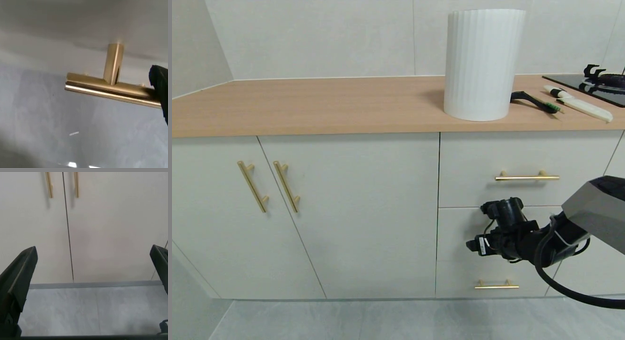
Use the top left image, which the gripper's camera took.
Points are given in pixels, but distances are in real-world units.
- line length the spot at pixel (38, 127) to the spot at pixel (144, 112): 0.266 m
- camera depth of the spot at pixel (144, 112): 0.541 m
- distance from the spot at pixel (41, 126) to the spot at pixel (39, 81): 0.115 m
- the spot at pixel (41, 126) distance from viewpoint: 0.523 m
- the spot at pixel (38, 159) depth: 0.521 m
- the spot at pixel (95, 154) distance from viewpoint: 0.531 m
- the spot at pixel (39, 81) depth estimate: 0.524 m
